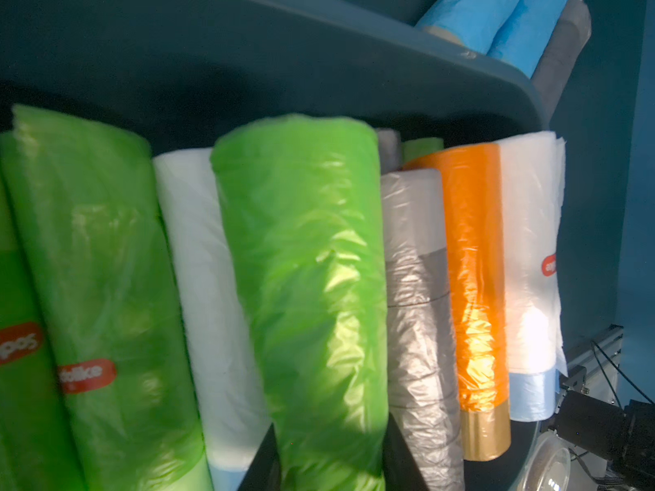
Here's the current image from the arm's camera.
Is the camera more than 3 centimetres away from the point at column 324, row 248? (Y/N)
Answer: Y
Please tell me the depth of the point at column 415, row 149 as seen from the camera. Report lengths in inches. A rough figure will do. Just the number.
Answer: 6
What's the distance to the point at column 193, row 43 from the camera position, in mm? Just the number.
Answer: 83
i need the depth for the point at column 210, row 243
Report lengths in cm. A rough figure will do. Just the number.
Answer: 10
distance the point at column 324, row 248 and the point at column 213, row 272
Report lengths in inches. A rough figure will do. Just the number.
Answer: 2
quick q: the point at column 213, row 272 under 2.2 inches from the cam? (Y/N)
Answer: N
